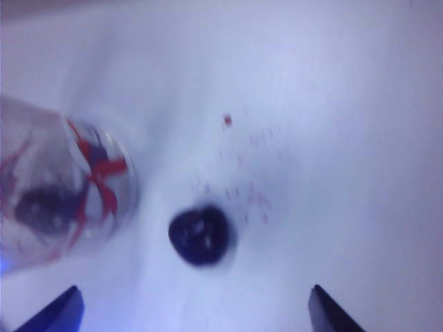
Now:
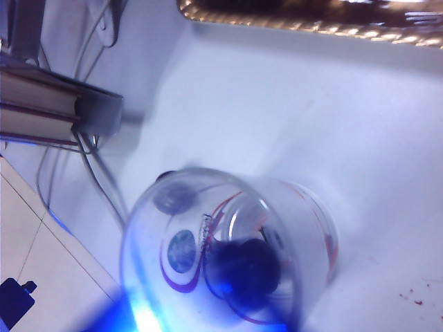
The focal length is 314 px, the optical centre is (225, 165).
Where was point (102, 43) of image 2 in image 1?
out of view
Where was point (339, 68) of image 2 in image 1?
[97, 13]
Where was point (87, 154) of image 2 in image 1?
out of view
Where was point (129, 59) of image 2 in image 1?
out of view
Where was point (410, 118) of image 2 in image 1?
[158, 34]
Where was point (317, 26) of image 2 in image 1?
out of view
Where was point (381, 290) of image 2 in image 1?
[178, 192]
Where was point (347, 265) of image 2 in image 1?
[147, 183]
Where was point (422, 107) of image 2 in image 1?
[163, 22]
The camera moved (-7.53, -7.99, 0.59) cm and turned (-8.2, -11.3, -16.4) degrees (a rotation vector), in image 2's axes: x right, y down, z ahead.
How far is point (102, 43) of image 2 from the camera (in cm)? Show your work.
In image 1: out of view, so can't triangulate
Depth ≈ 28.8 cm
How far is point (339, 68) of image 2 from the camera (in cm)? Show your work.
In image 1: (97, 13)
Lens distortion: small
Without the rotation = (97, 13) rotated by (8.2, 11.3, 16.4) degrees = (211, -61)
Disparity in y = -61 - 68 = -129 px
Pixels from centre = -61 - 165 = -226 px
Depth = (focal length * move down - pixels from centre * move ahead) / disparity = (314 * (-7.99) - (-226) * 0.59) / (-129) = (-2508.86 - (-133.34)) / (-129) = -2375.52 / (-129) = 18.4 cm
